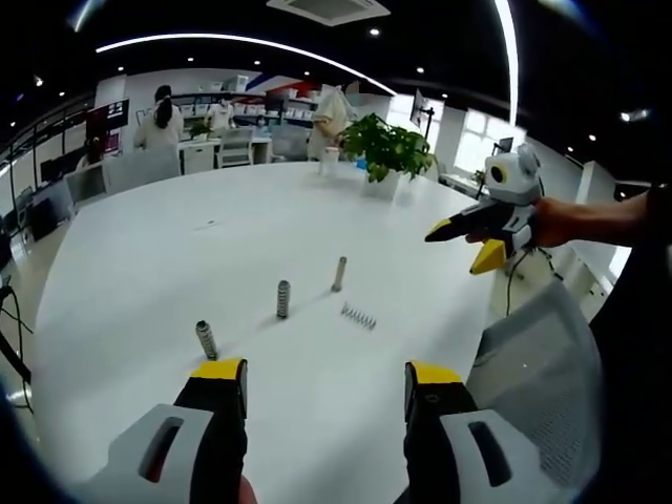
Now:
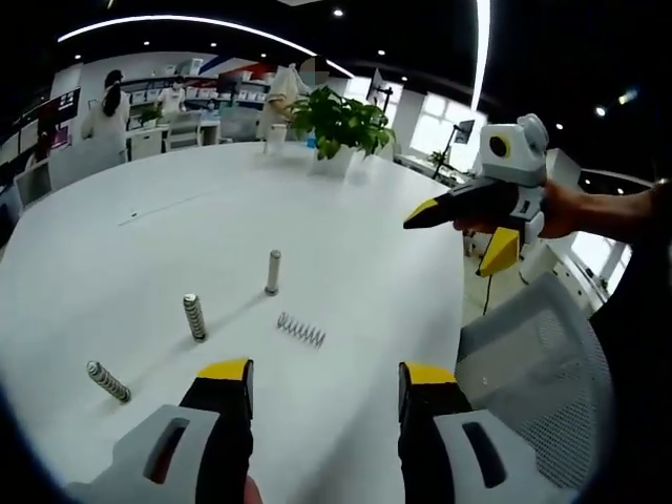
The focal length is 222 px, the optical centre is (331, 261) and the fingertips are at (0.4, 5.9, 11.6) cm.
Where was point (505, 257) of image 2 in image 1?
[491, 262]
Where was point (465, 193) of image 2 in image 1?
[474, 213]
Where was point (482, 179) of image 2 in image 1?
[489, 200]
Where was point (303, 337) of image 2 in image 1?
[360, 322]
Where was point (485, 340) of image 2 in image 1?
[502, 339]
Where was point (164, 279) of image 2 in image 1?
[237, 277]
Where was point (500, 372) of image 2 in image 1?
[516, 368]
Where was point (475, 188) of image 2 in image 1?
[481, 208]
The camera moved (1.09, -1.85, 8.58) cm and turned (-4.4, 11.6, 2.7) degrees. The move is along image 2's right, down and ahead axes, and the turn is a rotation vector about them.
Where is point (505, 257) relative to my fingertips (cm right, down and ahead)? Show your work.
Match in image 1: (491, 262)
Lens distortion: too large to triangulate
Estimated depth ≈ 12.7 cm
Right of the camera ≈ 12.9 cm
Down from the camera ≈ -0.3 cm
Offset = (right, down, depth) - fingertips = (12.9, -0.3, 12.7) - (0.4, 5.9, 11.6) = (12.5, -6.2, 1.1) cm
Between the fingers? no
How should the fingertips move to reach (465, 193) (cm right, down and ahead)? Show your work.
Match in image 1: (474, 213)
Lens distortion: too large to triangulate
Estimated depth ≈ 20.7 cm
Right of the camera ≈ 15.0 cm
Down from the camera ≈ -7.6 cm
Offset = (right, down, depth) - fingertips = (15.0, -7.6, 20.7) - (0.4, 5.9, 11.6) = (14.6, -13.5, 9.1) cm
Between the fingers? no
